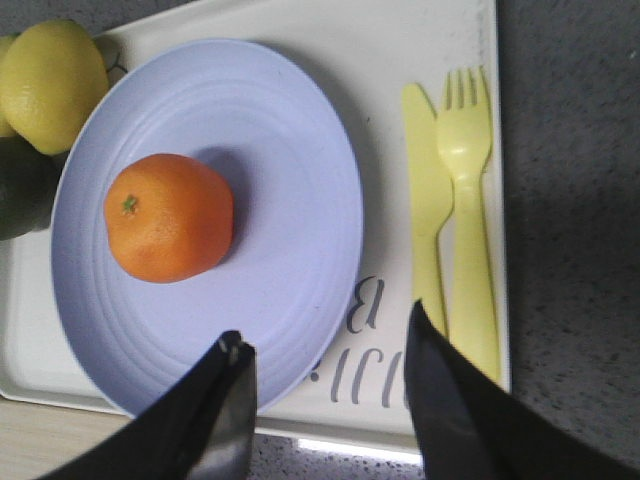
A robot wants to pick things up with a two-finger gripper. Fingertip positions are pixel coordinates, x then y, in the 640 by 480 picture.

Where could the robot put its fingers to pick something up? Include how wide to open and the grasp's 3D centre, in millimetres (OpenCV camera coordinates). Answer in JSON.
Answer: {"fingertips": [[182, 34], [186, 94]], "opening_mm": 42, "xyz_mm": [-87, -108, 326]}

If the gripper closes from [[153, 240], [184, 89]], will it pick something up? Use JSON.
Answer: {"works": false, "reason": "finger_hits_object"}

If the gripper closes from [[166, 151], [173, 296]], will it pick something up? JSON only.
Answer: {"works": true}

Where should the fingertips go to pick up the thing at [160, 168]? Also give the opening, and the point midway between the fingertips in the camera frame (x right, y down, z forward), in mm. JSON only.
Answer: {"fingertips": [[163, 299], [191, 143]], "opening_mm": 90, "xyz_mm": [-79, -4, 280]}

